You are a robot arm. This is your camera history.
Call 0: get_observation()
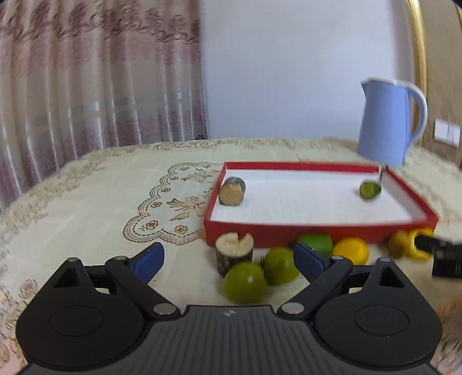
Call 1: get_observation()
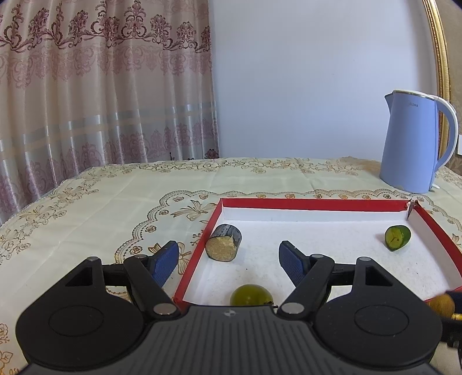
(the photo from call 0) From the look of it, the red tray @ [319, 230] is 20.1 cm from the camera.
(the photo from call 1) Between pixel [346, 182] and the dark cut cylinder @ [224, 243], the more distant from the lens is pixel [346, 182].
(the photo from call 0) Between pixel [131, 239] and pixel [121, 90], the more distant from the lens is pixel [121, 90].
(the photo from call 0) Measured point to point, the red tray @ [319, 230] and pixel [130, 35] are 107.2 cm apart.
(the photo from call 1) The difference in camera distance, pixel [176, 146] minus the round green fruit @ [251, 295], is 101.9 cm.
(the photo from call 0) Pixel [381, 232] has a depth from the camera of 19.9 cm.
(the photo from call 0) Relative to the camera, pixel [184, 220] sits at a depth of 28.0 cm.
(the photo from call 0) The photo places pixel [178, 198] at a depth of 33.5 cm.
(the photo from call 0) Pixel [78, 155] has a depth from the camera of 75.7 cm.
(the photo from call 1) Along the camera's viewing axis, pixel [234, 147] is 131.3 cm out.
